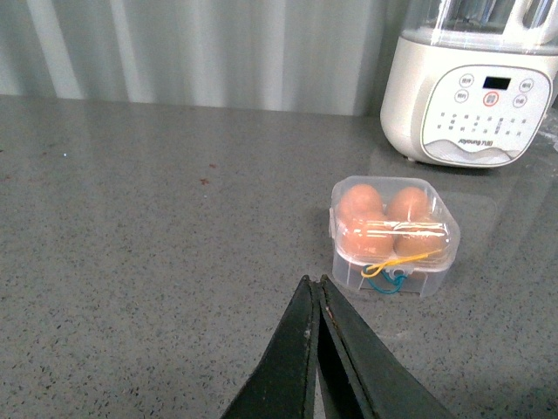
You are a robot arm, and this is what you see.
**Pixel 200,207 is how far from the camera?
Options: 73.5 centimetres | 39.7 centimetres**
39.7 centimetres

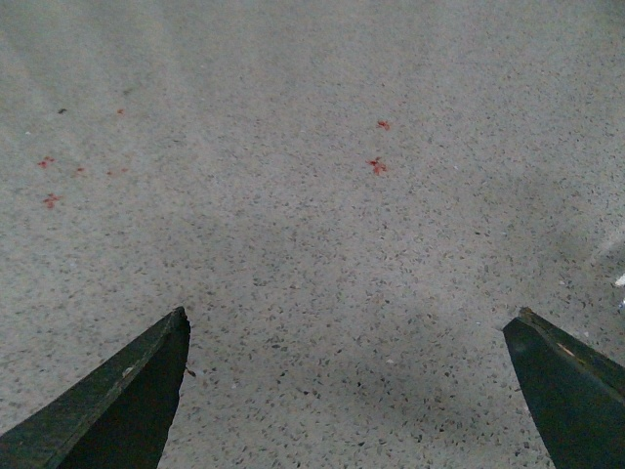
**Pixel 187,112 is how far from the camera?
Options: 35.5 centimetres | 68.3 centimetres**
35.5 centimetres

